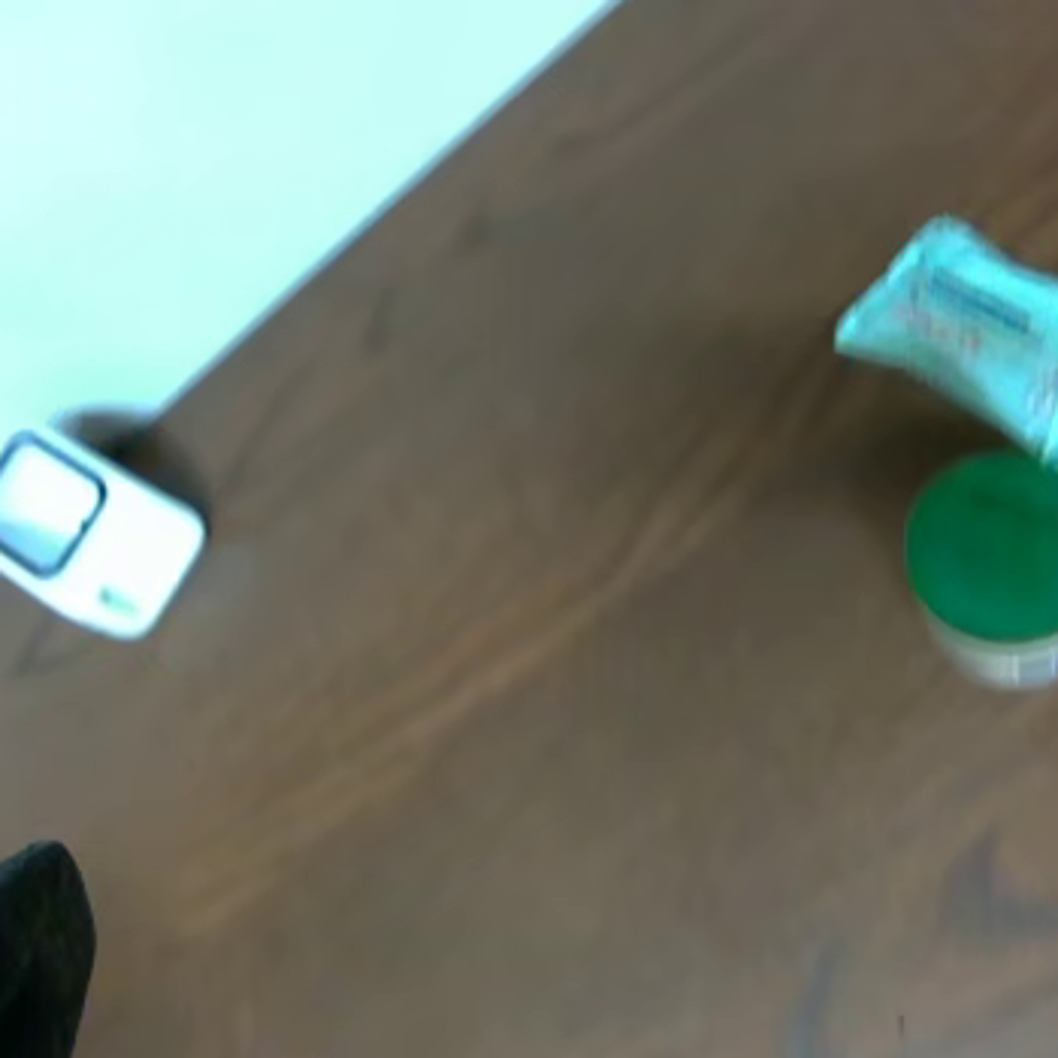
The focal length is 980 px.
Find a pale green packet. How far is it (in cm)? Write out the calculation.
Pixel: (1026, 343)
Edges: (974, 413), (1047, 277)
Size in pixels = √((1047 - 974)² + (413 - 277)²) = 154 px
Physical size ≈ 7.0 cm
Distance from the camera = focal length × physical size / size in pixels = 980 × 7.0 / 154 = 44.5 cm
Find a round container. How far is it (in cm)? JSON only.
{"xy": [1005, 524], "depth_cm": 34.1}
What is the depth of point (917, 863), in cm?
38.8
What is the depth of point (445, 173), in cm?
65.3
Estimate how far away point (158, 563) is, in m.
0.603
